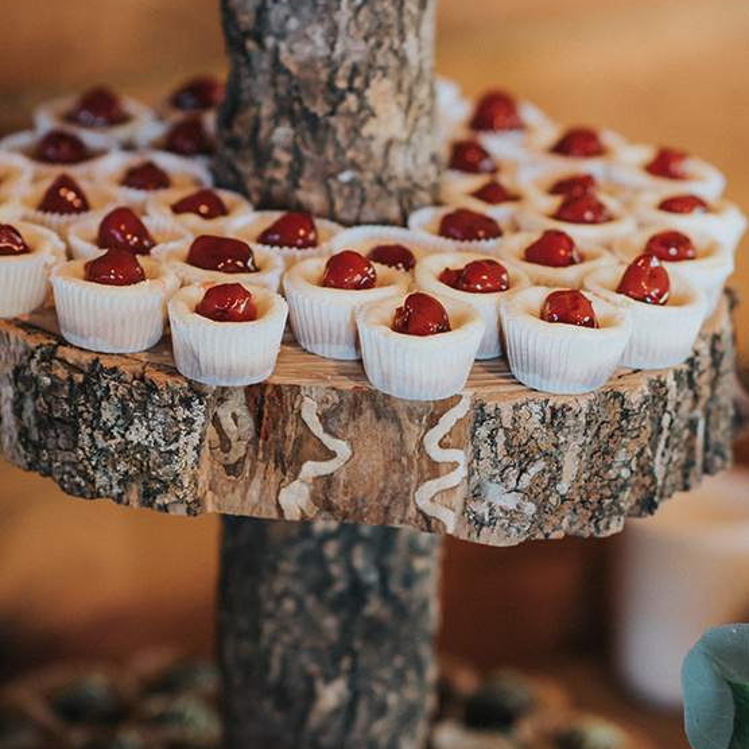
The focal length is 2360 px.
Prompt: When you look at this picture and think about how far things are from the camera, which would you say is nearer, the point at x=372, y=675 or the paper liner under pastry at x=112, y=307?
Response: The paper liner under pastry at x=112, y=307

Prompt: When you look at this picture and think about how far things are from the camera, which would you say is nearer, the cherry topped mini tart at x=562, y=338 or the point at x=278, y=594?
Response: The cherry topped mini tart at x=562, y=338

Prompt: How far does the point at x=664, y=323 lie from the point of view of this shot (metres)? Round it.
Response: Approximately 0.90m

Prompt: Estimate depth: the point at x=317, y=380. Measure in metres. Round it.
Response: Approximately 0.87m

